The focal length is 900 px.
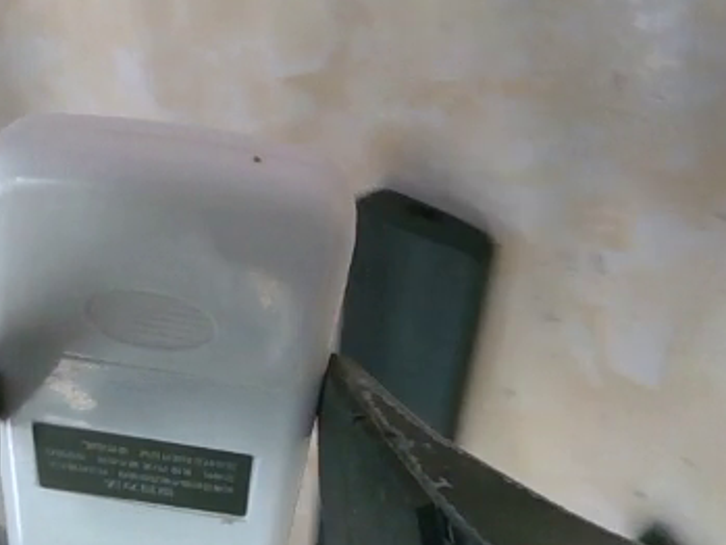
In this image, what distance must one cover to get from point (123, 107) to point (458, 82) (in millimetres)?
147

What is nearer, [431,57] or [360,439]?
[360,439]

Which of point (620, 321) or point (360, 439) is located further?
point (620, 321)

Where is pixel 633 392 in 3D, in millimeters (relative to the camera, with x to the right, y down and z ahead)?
(56, 25, 208)

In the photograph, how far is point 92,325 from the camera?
12.5 cm

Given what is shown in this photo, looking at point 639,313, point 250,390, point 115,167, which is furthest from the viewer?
point 639,313

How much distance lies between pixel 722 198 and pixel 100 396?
11.9 cm

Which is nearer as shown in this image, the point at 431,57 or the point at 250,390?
the point at 250,390

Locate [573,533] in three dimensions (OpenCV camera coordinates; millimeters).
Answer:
(18, 23, 85)

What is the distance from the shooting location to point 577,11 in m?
0.186

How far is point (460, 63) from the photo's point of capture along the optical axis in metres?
0.208

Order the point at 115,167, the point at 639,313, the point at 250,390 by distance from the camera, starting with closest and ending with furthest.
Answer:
the point at 115,167, the point at 250,390, the point at 639,313

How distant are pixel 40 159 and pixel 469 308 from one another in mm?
129

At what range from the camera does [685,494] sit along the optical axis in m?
0.208

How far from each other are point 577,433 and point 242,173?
13.4 centimetres

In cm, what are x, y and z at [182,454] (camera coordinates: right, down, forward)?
(-2.9, 2.9, 14.3)

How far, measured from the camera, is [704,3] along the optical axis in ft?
0.558

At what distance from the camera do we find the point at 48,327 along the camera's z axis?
12.5 centimetres

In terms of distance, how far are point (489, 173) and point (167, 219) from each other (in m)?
0.113

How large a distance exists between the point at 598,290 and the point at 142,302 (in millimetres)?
114

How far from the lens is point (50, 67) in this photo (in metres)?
0.339

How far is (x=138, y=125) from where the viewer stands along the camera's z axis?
0.119m

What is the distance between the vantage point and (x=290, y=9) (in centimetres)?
23.9
